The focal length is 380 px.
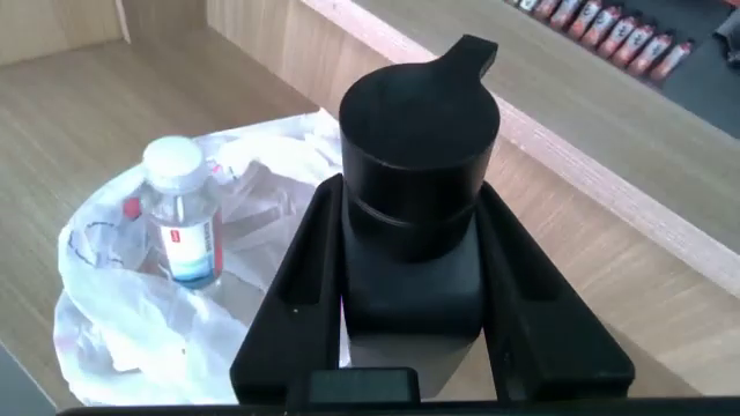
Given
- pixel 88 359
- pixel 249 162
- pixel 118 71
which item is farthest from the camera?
pixel 118 71

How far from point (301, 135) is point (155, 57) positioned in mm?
350

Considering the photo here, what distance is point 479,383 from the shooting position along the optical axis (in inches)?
16.15

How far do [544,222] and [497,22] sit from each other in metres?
0.234

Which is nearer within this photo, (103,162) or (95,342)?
(95,342)

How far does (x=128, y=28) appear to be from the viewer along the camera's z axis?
565 mm

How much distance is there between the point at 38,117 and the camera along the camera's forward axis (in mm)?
444

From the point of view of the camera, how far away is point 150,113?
0.496m

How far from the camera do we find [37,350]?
317 millimetres

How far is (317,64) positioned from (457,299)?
53.1 cm

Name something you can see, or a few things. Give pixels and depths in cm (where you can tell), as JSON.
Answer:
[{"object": "container", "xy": [416, 197]}, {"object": "bag", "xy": [127, 312], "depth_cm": 29.0}]

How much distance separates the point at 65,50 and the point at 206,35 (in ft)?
0.663

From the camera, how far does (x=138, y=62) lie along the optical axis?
0.547 meters

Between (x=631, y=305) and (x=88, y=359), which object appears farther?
(x=631, y=305)

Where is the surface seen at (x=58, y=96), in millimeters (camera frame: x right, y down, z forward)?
(-388, -139, 469)

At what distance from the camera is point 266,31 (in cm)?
58.7

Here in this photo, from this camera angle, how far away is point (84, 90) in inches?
19.19

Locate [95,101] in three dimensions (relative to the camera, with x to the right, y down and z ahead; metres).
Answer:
(-0.351, -0.137, 0.482)
